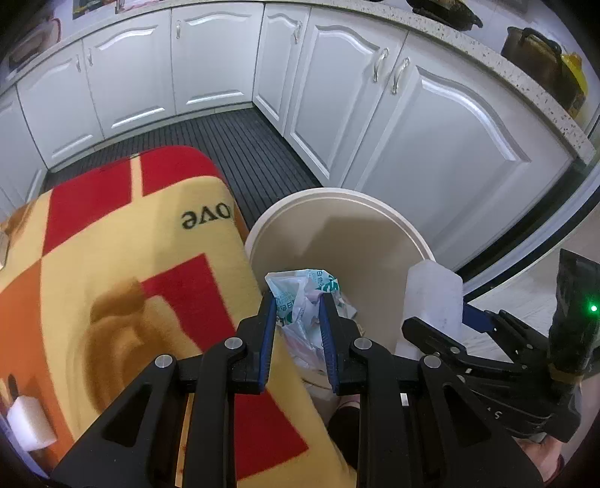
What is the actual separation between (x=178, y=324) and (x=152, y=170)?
160mm

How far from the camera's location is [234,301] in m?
0.150

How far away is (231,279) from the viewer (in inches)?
6.24

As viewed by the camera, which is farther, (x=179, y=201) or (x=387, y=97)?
(x=387, y=97)

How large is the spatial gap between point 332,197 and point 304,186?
0.633 meters

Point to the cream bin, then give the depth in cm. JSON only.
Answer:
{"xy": [375, 210], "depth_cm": 32.8}

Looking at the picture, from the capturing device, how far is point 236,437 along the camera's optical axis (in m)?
0.102

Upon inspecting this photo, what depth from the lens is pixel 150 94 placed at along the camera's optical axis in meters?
0.816

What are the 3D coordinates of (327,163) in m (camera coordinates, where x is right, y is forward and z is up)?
(0.116, 0.799, 0.304)

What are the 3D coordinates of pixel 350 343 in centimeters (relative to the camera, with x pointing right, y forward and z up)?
(1.9, 7.4, -3.4)

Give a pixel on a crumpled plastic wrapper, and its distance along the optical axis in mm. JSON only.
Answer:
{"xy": [300, 293], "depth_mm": 105}

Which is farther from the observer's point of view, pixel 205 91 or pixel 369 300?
pixel 205 91

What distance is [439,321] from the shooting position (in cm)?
14.5

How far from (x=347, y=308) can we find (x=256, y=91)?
124.5cm

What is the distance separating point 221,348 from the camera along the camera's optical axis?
72 mm

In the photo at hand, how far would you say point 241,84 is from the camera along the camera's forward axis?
105.1cm

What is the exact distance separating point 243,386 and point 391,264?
35.0 cm

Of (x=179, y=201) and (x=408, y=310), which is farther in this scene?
(x=179, y=201)

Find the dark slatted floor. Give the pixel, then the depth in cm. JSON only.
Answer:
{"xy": [233, 150], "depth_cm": 98.2}

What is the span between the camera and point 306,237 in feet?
1.214
